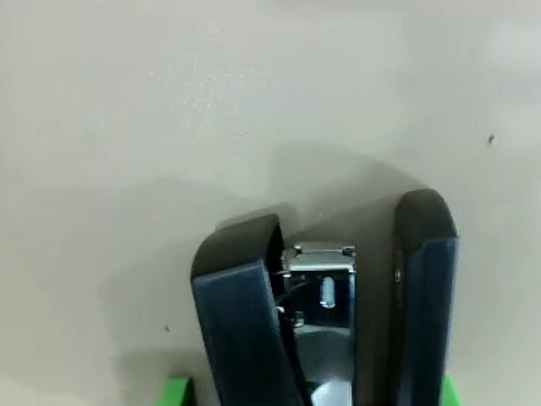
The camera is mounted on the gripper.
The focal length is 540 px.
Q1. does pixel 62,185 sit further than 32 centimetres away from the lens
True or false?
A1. False

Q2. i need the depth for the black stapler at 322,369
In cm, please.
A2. 12.4 centimetres from the camera.

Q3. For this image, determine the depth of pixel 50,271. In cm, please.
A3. 14.5 centimetres.

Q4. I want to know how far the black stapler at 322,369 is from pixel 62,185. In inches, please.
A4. Straight line: 3.2 inches.

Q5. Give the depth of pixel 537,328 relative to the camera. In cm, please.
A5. Maybe 14.0 centimetres.

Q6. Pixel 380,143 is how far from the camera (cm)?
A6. That's 12.8 centimetres.

